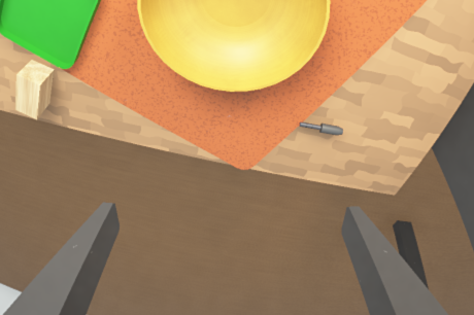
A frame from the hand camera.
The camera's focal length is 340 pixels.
Find which of the bowl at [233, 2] and the tray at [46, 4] is closer to the robot's fingertips. Reply in plain English.
=> The bowl is nearer.
Find which of the block and the plug is closer to the robot's fingertips. Reply in plain English.
=> The plug is nearer.
Find which of pixel [301, 55] and pixel [131, 114] is closer to the robot's fingertips. Reply in plain English.
=> Pixel [301, 55] is nearer.
Pixel [301, 146] within 500 mm of the fingers' ends?
=> Yep.
